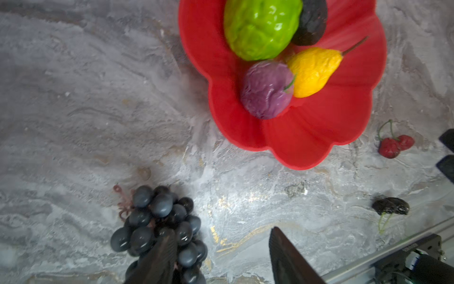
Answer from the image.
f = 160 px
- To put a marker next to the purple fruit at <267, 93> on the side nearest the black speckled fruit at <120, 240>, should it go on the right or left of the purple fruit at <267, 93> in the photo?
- left
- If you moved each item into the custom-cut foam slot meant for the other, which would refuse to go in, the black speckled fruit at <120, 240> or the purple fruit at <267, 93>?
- the purple fruit
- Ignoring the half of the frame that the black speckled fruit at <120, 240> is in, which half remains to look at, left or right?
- right
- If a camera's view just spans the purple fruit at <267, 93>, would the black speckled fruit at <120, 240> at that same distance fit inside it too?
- yes
